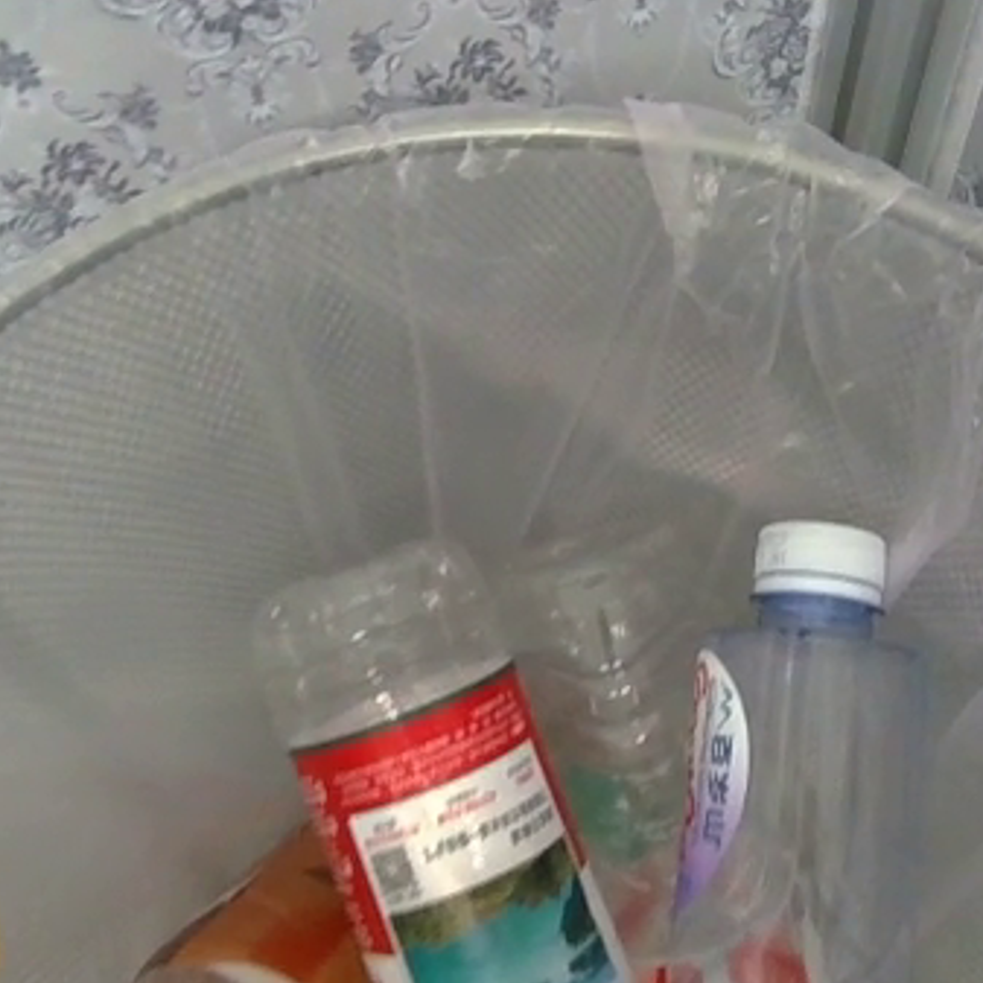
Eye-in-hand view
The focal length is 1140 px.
quick check: the bin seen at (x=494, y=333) left or right of the tool tip
Left.
Distance from the jaw tips to the bin along the approach axis?
20.3 cm.
